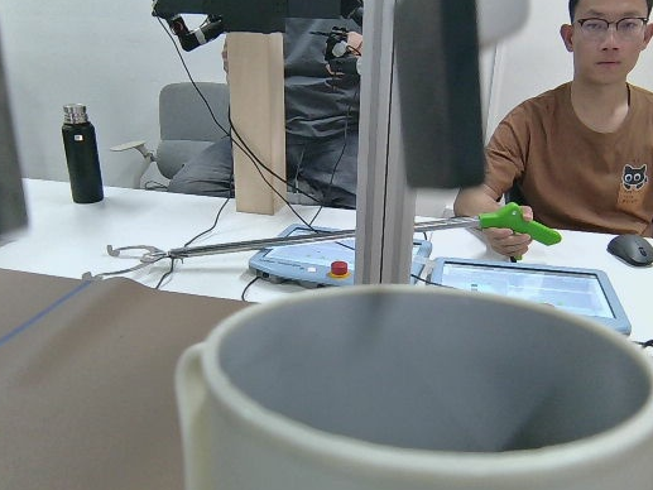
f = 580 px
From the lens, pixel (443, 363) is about 0.151 m away.
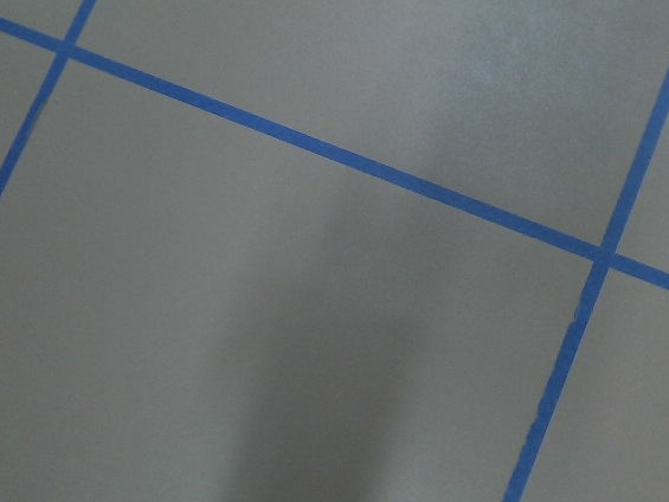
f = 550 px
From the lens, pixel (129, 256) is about 0.378 m away.
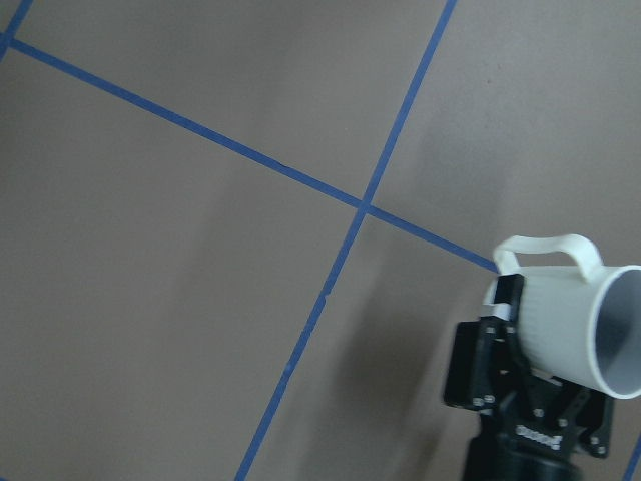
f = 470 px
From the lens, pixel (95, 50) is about 0.476 m away.
